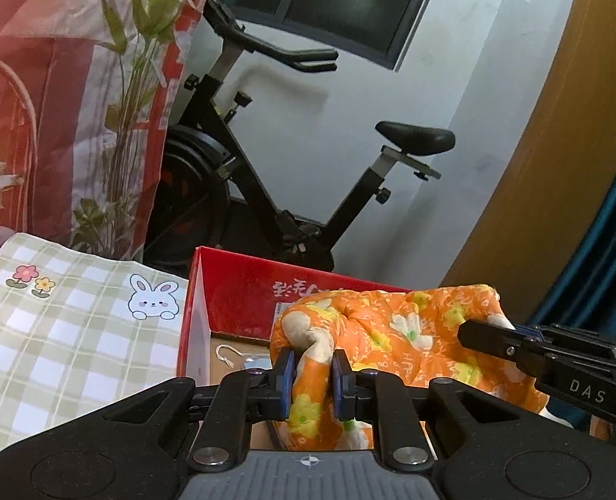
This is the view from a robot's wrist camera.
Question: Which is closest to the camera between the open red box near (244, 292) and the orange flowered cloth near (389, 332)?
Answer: the orange flowered cloth

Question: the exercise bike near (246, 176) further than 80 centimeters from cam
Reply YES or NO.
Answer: YES

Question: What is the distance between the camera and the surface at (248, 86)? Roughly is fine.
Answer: 118 centimeters

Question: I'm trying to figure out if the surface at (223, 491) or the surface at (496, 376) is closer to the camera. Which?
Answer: the surface at (223, 491)

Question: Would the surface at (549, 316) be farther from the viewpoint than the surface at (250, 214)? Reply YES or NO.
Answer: NO

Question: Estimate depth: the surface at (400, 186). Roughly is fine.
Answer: 132 centimeters

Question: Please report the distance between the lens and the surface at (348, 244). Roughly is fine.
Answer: 144 centimeters

